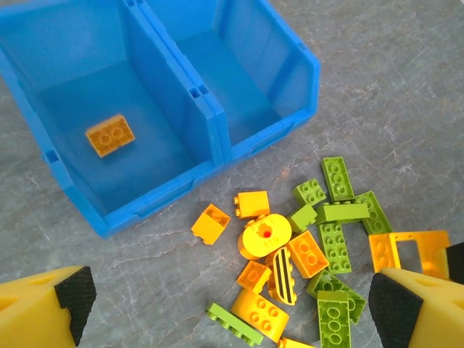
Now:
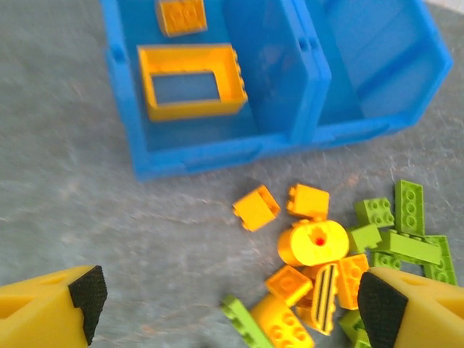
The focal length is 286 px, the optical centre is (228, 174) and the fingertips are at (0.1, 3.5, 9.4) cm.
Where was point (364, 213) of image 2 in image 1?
[300, 197]
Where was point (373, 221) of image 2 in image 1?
[308, 201]
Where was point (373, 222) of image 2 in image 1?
[308, 202]
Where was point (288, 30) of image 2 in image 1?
[181, 86]
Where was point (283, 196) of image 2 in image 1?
[231, 206]
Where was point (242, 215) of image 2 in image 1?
[200, 234]
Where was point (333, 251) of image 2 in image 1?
[280, 237]
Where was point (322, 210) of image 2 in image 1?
[265, 207]
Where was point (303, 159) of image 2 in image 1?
[239, 170]
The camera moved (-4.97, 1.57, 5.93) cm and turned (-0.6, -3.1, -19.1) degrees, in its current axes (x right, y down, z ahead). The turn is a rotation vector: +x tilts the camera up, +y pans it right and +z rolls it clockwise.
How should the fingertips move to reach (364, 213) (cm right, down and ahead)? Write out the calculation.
In image 1: (300, 197)
Lens distortion: small
Corrected for the turn = (300, 197) rotated by (0.6, 3.1, 19.1) degrees = (305, 220)
Disparity in x = 305 - 364 = -59 px
Pixels from centre = 305 - 228 = 77 px
Depth = (focal length * move right - pixels from centre * move ahead) / disparity = (286 * (-4.97) - 77 * 5.93) / (-59) = (-1421.42 - 456.61) / (-59) = -1878.03 / (-59) = 31.8 cm
Right of the camera = (x - centre x) * depth / focal length = (364 - 228) * 31.8 / 286 = 15.1 cm
Down from the camera = (y - centre y) * depth / focal length = (213 - 174) * 31.8 / 286 = 4.3 cm
From the fingertips = (right, down, depth) - fingertips = (15.1, 4.3, 31.8) - (0.1, 3.5, 9.4) = (15.0, 0.8, 22.4) cm
Between the fingers? no
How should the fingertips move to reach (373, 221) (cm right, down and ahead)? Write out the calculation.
In image 1: (308, 201)
Lens distortion: small
Corrected for the turn = (308, 201) rotated by (0.6, 3.1, 19.1) degrees = (312, 226)
Disparity in x = 312 - 373 = -61 px
Pixels from centre = 312 - 228 = 84 px
Depth = (focal length * move right - pixels from centre * move ahead) / disparity = (286 * (-4.97) - 84 * 5.93) / (-61) = (-1421.42 - 498.12) / (-61) = -1919.54 / (-61) = 31.5 cm
Right of the camera = (x - centre x) * depth / focal length = (373 - 228) * 31.5 / 286 = 16.0 cm
Down from the camera = (y - centre y) * depth / focal length = (221 - 174) * 31.5 / 286 = 5.2 cm
From the fingertips = (right, down, depth) - fingertips = (16.0, 5.2, 31.5) - (0.1, 3.5, 9.4) = (15.9, 1.7, 22.1) cm
Between the fingers? no
